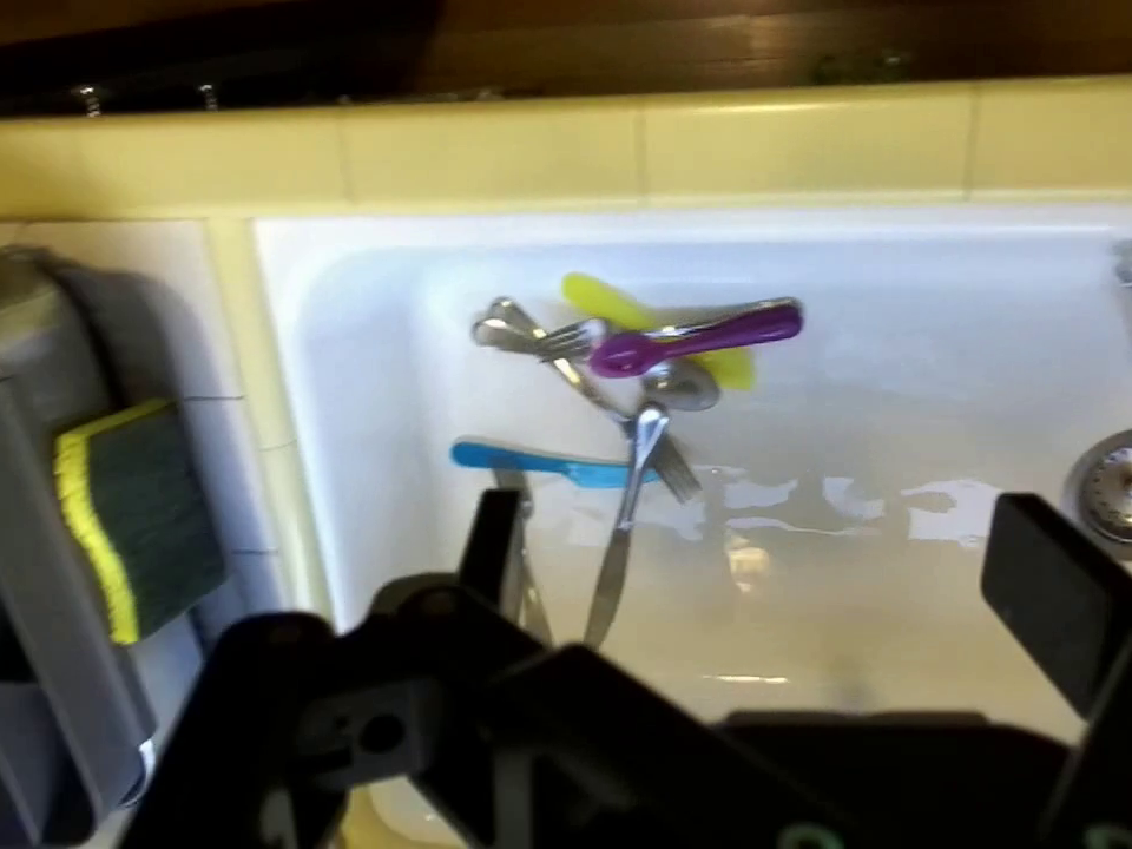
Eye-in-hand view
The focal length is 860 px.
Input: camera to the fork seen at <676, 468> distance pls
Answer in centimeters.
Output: 68.7 cm
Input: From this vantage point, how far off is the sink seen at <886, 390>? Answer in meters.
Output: 0.637 m
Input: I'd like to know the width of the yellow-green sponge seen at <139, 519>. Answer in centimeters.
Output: 7.8 cm
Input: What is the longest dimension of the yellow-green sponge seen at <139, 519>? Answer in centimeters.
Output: 12.1 cm
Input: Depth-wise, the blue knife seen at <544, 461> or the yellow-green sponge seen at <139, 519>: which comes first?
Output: the yellow-green sponge
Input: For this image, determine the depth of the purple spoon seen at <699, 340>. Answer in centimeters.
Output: 62.9 cm
